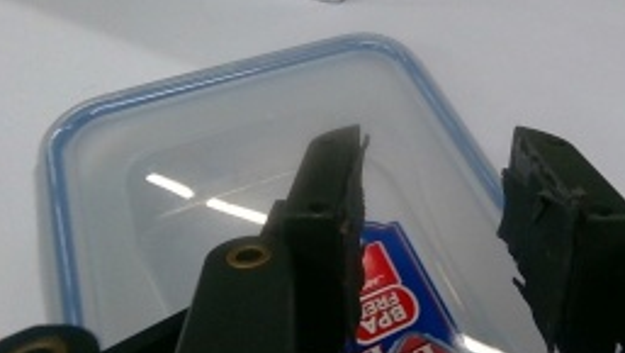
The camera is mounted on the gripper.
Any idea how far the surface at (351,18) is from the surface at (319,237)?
Straight line: 9.7 inches.
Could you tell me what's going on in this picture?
Two dark gripper fingers are held over a clear plastic container or lid with a blue rim and a blue and red label, on a white surface.
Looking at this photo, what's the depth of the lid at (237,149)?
It's 9.9 inches away.
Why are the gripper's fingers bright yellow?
They aren't yellow; the fingers are black.
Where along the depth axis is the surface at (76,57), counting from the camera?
Approximately 11.2 inches.
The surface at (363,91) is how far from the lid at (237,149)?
Around 2.8 inches, point to point.
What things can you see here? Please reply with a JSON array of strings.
["black gripper fingers", "clear plastic container or lid", "blue and red label", "white surface"]
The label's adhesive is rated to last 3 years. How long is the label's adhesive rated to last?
3 years
